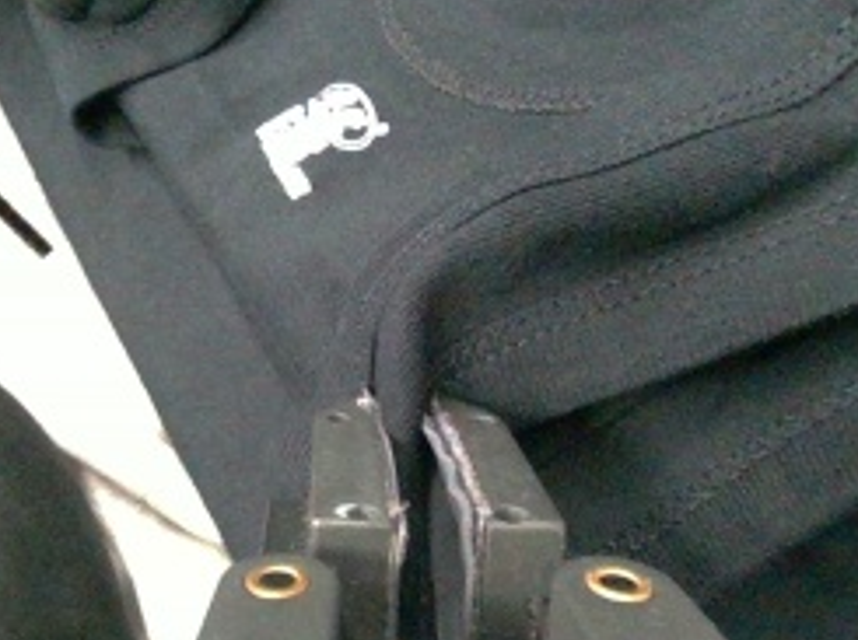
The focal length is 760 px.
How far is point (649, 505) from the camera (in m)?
0.09
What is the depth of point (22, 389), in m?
0.26
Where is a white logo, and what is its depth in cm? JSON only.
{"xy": [320, 138], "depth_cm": 14.2}
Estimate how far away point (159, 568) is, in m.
0.22
